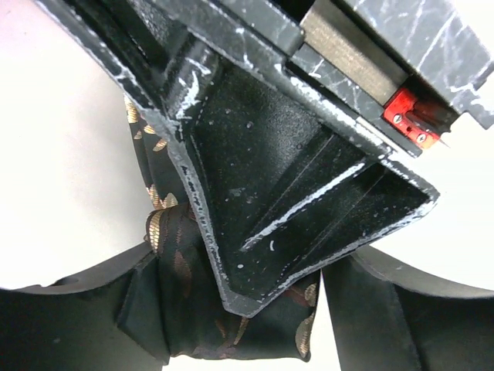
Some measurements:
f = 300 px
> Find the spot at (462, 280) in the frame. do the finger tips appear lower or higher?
The finger tips are higher in the frame.
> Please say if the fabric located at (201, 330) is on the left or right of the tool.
It's left for the fabric located at (201, 330).
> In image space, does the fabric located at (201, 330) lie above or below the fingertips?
The fabric located at (201, 330) appears below the fingertips in the frame.
